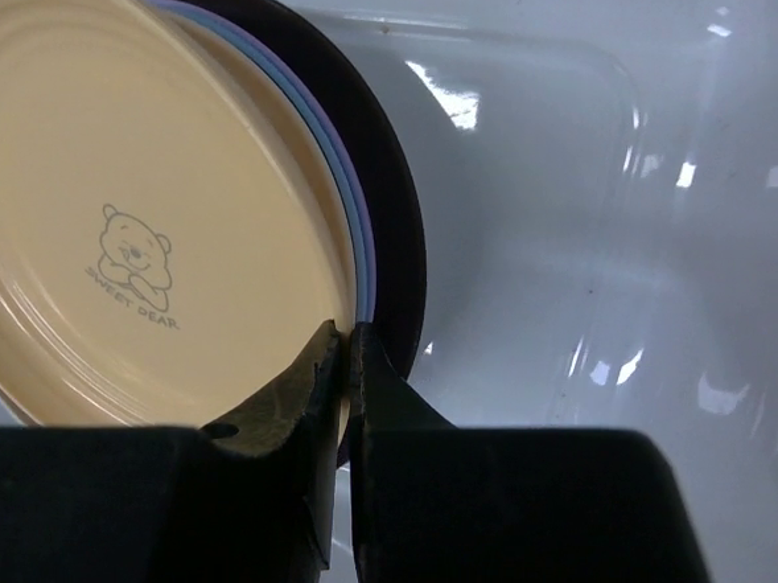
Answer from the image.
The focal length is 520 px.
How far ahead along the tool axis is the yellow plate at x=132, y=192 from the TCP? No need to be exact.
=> 5 cm along the approach axis.
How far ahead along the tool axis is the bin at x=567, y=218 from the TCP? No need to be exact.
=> 7 cm along the approach axis.
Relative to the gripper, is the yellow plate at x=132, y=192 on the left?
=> Yes
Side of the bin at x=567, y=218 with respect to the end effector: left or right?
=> For the bin at x=567, y=218, it's right.
